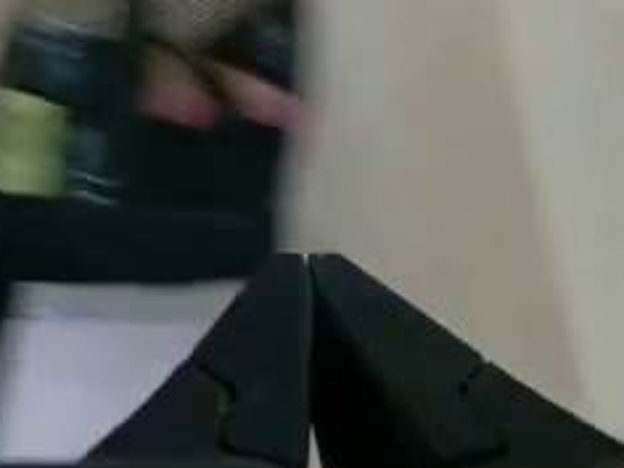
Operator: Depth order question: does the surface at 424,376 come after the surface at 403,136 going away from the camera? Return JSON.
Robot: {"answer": false}
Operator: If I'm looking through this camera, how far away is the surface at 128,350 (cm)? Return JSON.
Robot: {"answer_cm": 27.5}
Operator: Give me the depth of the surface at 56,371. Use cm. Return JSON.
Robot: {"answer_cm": 26.8}
